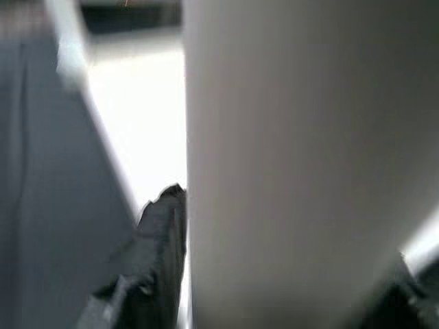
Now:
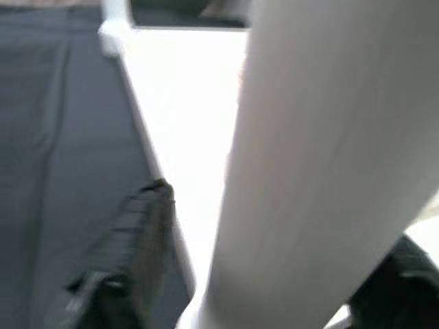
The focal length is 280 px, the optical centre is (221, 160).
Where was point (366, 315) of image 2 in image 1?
on the gripper
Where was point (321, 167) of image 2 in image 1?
out of view
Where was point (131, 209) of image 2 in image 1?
on the gripper
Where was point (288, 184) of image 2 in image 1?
out of view
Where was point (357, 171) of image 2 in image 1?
out of view
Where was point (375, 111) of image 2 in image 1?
out of view
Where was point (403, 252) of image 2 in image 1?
on the gripper
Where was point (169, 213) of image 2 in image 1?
on the gripper
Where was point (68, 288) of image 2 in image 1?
on the gripper
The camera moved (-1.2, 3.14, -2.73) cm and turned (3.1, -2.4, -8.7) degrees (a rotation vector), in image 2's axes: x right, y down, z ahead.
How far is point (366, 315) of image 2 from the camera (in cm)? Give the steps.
Same point in image 1: it moves with the camera, so can't triangulate
Depth ≈ 6.6 cm
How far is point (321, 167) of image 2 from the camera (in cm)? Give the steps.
Same point in image 1: out of view, so can't triangulate
Depth ≈ 5.1 cm
